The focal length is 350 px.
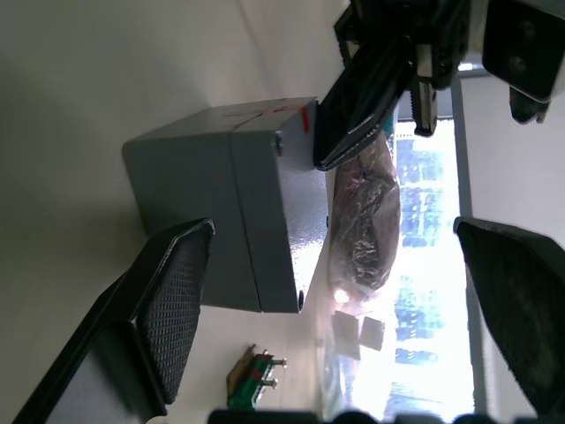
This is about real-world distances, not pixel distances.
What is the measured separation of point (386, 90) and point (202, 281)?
11.2 centimetres

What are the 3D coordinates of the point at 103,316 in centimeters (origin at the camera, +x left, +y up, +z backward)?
(3.1, -1.9, -6.0)

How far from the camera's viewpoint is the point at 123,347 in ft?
0.20

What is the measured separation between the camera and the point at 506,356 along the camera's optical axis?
7.7 centimetres

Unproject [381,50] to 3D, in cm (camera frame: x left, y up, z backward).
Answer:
(-4.3, 7.0, -15.1)

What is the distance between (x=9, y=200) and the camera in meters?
0.08

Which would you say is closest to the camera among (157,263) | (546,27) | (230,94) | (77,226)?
(157,263)

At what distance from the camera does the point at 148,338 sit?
6.2cm

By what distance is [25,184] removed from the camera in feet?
0.27

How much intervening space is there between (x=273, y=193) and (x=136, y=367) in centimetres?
6.2

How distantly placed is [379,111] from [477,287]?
0.09 metres

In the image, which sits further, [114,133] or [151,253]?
[114,133]

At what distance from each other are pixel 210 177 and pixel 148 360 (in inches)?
2.48

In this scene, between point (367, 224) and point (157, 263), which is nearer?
point (157, 263)

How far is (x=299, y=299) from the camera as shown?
127 millimetres

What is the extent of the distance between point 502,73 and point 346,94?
0.272ft

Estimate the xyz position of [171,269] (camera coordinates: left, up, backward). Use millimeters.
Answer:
(23, -12, -72)

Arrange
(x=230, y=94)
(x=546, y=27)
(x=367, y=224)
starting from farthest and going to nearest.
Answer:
(x=367, y=224), (x=230, y=94), (x=546, y=27)

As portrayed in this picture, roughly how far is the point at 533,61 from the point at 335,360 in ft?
1.32

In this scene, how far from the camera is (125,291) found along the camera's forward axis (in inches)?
2.54

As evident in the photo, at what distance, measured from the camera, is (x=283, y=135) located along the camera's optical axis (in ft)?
0.36

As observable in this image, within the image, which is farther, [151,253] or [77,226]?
[77,226]

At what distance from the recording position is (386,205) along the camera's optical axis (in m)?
0.47
